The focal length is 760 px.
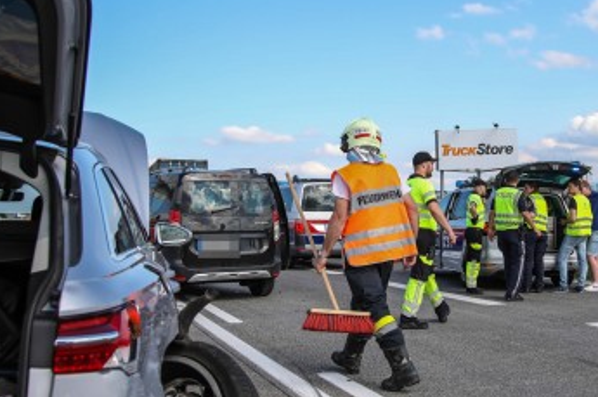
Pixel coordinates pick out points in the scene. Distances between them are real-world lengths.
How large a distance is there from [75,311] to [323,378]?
3.88m

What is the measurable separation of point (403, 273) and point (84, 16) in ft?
43.9

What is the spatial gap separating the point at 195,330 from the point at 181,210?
2.93 meters

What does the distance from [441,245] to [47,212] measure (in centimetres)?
1126

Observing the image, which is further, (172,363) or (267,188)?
(267,188)

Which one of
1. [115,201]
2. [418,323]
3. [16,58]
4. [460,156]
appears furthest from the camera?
[460,156]

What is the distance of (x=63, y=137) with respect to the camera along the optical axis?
2.91 meters

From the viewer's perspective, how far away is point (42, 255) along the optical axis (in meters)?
2.71

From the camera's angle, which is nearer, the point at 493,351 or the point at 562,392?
the point at 562,392

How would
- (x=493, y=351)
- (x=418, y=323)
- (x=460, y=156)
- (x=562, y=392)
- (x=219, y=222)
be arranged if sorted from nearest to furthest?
1. (x=562, y=392)
2. (x=493, y=351)
3. (x=418, y=323)
4. (x=219, y=222)
5. (x=460, y=156)

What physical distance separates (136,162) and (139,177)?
14cm

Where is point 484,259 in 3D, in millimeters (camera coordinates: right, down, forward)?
(2959, 971, 11938)

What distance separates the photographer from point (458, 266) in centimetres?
1317

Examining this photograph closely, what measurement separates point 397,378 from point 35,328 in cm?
359

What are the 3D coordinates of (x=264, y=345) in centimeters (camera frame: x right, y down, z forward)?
(-33, 145, 760)

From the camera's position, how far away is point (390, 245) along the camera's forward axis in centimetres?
575

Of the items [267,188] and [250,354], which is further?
[267,188]

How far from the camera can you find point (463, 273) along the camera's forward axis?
1220 cm

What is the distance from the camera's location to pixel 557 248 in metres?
12.3

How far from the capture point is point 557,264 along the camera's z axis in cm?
1206

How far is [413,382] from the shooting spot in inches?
217

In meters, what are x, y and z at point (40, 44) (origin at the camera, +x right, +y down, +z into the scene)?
(-0.88, -0.53, 2.74)

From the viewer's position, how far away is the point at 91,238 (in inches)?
110
